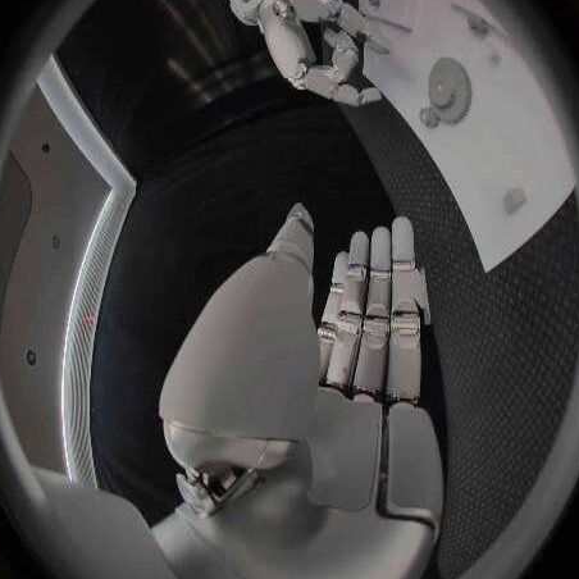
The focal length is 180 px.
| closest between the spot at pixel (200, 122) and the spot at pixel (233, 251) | the spot at pixel (233, 251) |
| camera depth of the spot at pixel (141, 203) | 1.20 m |
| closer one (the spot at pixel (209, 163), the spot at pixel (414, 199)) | the spot at pixel (414, 199) |
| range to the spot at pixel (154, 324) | 0.78 m |
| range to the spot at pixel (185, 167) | 1.14 m |
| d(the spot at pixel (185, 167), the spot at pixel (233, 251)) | 0.96 m |
